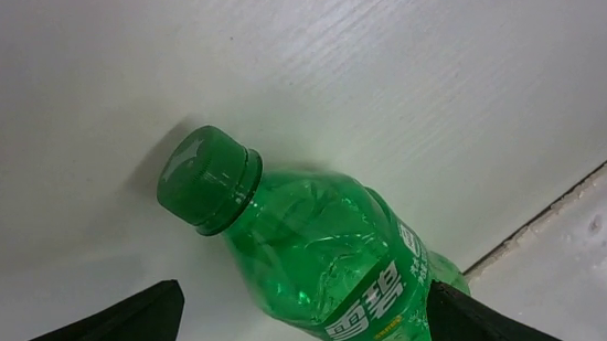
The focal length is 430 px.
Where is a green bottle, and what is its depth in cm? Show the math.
Location: (331, 265)
Endpoints: (276, 318), (345, 175)
Size in the image = √((345 - 276)² + (318 - 175)²) = 159 px
Actual size ≈ 5.8 cm
Depth = focal length · actual size / size in the image = 430 · 5.8 / 159 = 15.7 cm
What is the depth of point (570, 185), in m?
0.266
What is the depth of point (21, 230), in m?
0.149
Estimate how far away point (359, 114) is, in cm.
17.6
